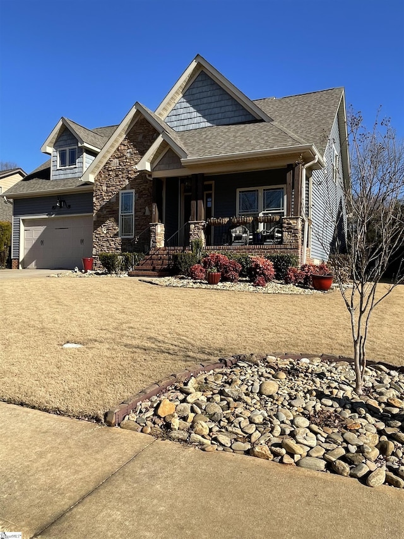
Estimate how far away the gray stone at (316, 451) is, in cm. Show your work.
Edges: (308, 451), (325, 451)
True span ≈ 12.0 cm
Apparent span = 325 - 308 = 17 px
Focal length ≈ 380 px
Distance from the camera = focal length · true span / apparent span = 380 · 12.0 / 17 = 268.2 cm
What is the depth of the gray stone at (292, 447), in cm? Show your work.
Edges: (281, 442), (306, 453)
True span ≈ 20.2 cm
Apparent span = √((306 - 281)² + (453 - 442)²) = 27 px
Distance from the camera = focal length · true span / apparent span = 380 · 20.2 / 27 = 284.3 cm
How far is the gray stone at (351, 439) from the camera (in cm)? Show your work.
Edges: (345, 432), (358, 446)
True span ≈ 14.6 cm
Apparent span = √((358 - 345)² + (446 - 432)²) = 19 px
Distance from the camera = focal length · true span / apparent span = 380 · 14.6 / 19 = 292.0 cm
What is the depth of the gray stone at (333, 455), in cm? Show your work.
Edges: (324, 459), (344, 450)
True span ≈ 15.8 cm
Apparent span = √((344 - 324)² + (459 - 450)²) = 22 px
Distance from the camera = focal length · true span / apparent span = 380 · 15.8 / 22 = 272.9 cm
